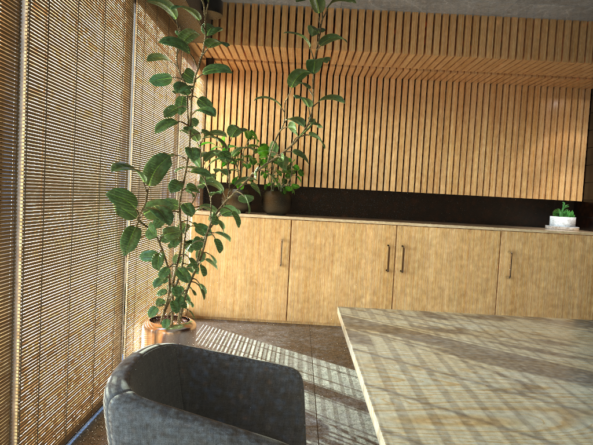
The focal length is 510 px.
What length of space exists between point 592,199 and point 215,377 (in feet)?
19.6

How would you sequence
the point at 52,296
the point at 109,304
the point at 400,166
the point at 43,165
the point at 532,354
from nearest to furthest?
the point at 532,354
the point at 43,165
the point at 52,296
the point at 109,304
the point at 400,166

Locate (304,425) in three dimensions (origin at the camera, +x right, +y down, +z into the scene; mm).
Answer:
(31, 804, 2035)

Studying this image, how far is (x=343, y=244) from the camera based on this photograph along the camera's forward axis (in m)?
6.02

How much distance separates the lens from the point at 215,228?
19.7ft

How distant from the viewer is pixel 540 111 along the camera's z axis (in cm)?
653

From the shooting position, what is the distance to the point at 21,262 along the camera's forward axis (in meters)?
2.36

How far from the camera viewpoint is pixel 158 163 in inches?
132

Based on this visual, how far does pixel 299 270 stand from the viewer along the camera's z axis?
604 cm

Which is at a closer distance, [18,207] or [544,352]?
[544,352]

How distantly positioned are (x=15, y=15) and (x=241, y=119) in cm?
440

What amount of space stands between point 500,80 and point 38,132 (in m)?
5.52

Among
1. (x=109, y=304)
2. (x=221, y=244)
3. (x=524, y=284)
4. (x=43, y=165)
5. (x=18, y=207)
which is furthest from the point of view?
(x=524, y=284)

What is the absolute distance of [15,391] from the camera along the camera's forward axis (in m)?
2.39

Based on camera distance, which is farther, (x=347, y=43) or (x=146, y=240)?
(x=347, y=43)

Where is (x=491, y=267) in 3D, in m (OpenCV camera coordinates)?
(2.29, 0.53, 6.03)

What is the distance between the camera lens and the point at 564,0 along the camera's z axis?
4870 millimetres

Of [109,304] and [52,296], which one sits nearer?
[52,296]

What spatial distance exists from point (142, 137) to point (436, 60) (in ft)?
10.9

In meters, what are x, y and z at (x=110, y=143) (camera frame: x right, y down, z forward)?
(-1.22, -0.52, 3.38)

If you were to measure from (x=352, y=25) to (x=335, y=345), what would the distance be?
3.33m

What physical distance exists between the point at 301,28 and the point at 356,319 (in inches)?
150

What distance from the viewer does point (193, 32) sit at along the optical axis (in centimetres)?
381
